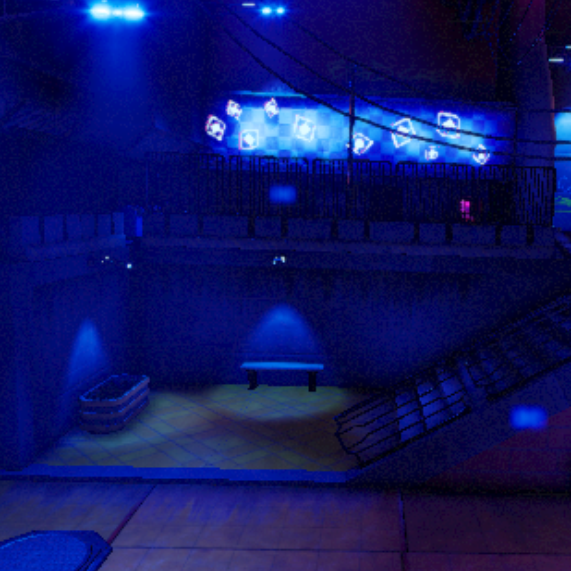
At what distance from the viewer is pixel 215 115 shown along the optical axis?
24402 mm

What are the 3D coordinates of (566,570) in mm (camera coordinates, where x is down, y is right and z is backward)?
(4664, 4594, -8976)

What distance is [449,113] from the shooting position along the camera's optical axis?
22957 millimetres

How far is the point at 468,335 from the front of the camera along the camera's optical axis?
58.1 feet

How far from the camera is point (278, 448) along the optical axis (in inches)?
553

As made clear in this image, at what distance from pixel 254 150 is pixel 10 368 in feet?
46.1

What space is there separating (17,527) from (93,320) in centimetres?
623

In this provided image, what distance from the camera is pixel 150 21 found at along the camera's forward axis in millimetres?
18750

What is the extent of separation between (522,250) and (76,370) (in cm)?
1272

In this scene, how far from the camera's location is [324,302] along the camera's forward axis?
1824 cm

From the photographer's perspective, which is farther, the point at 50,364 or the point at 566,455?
the point at 50,364

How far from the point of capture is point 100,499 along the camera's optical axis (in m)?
12.2

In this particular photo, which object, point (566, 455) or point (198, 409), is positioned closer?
point (566, 455)

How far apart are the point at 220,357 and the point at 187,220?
4296 mm

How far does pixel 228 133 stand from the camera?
2442 centimetres

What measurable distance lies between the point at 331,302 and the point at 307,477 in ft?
22.5

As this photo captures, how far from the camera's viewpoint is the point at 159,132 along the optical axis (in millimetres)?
20091

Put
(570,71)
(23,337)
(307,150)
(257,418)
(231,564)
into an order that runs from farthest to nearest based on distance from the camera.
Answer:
1. (570,71)
2. (307,150)
3. (257,418)
4. (23,337)
5. (231,564)

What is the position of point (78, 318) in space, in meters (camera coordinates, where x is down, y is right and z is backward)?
(0.84, -4.94, -15.78)

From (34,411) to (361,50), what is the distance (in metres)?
17.9

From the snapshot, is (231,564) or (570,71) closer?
(231,564)

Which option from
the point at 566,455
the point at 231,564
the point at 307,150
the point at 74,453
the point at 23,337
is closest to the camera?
the point at 231,564

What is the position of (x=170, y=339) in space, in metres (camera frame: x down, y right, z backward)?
(1.66, -3.35, -19.10)
